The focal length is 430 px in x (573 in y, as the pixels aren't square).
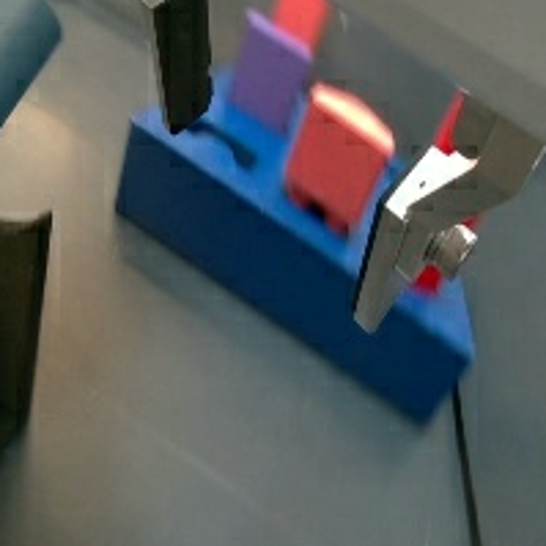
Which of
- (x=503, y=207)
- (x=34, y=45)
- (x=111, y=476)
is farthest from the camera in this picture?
(x=503, y=207)

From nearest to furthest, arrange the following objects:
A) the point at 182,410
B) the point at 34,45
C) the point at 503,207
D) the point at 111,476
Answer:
the point at 34,45, the point at 111,476, the point at 182,410, the point at 503,207

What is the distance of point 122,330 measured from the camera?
217 millimetres

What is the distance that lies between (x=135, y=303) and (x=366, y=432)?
0.142 meters

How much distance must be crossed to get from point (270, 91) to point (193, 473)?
23.2 centimetres

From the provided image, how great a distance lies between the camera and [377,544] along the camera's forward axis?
204mm

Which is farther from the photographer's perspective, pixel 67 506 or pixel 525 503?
pixel 525 503

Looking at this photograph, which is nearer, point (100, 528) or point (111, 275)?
point (100, 528)

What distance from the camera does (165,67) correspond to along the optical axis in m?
0.146

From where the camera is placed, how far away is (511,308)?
0.341 meters

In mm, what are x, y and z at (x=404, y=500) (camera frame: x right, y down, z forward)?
(69, 91, 229)

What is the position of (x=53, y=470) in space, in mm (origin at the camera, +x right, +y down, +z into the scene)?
(-85, 57, 159)

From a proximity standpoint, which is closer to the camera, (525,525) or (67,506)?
(67,506)

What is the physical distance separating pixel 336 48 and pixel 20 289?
44.3cm

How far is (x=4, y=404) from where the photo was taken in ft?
0.522

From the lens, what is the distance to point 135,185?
0.269m

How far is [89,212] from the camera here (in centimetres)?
26.6

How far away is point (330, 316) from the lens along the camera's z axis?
26.4 centimetres

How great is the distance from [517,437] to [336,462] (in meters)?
0.115

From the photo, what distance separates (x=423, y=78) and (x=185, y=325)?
383mm

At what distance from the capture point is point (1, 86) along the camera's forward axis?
13.4 cm

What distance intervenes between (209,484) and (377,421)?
116 millimetres

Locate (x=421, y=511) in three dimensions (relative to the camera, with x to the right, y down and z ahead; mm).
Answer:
(78, 95, 229)
